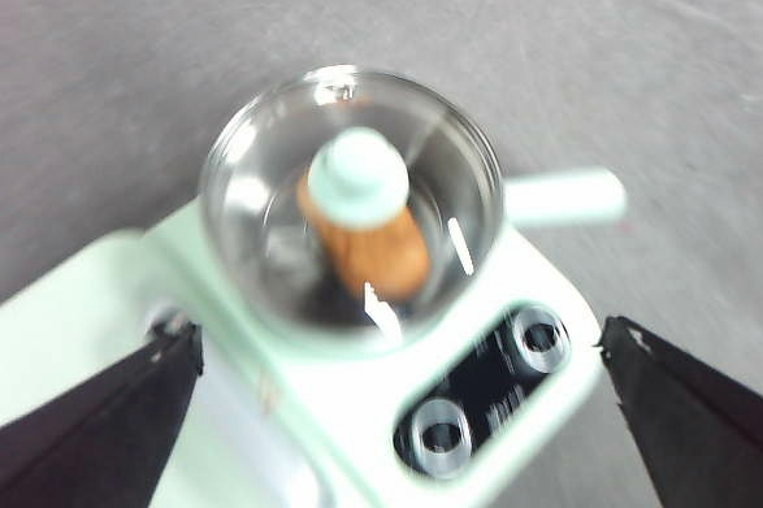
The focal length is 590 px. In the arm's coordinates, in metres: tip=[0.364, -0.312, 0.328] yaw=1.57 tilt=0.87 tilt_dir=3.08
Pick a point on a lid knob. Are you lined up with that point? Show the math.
Lid knob: at (355, 173)
Where the gripper would land if lowered vertically: (381, 459)
Gap right in the image: about -0.016 m
Gap up in the image: about 0.107 m
Image right, in the arm's axes = (cos(yaw), sin(yaw)) = (cos(1.57), sin(1.57)) = (0.001, 1.000)
Image up, in the arm's axes = (-sin(yaw), cos(yaw)) = (-1.000, 0.001)
Move = gap right * image right + gap up * image up = -0.016 * (0.001, 1.000) + 0.107 * (-1.000, 0.001) = (-0.107, -0.016) m
Target = tip + move = (0.364, -0.312) + (-0.107, -0.016) = (0.257, -0.328) m
Distance to move = sqrt((-0.107)^2 + (-0.016)^2) = 0.108 m
Lined up (within 0.02 m)? 0.108 >= 0.02, so no
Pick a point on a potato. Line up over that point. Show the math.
Potato: at (368, 242)
Where the gripper would land if lowered vertically: (381, 459)
Gap right in the image: about -0.009 m
Gap up in the image: about 0.094 m
Image right, in the arm's axes = (cos(yaw), sin(yaw)) = (cos(1.57), sin(1.57)) = (0.001, 1.000)
Image up, in the arm's axes = (-sin(yaw), cos(yaw)) = (-1.000, 0.001)
Move = gap right * image right + gap up * image up = -0.009 * (0.001, 1.000) + 0.094 * (-1.000, 0.001) = (-0.094, -0.009) m
Target = tip + move = (0.364, -0.312) + (-0.094, -0.009) = (0.270, -0.321) m
Distance to move = sqrt((-0.094)^2 + (-0.009)^2) = 0.094 m
Lined up before moving (within 0.02 m)? 0.094 >= 0.02, so no
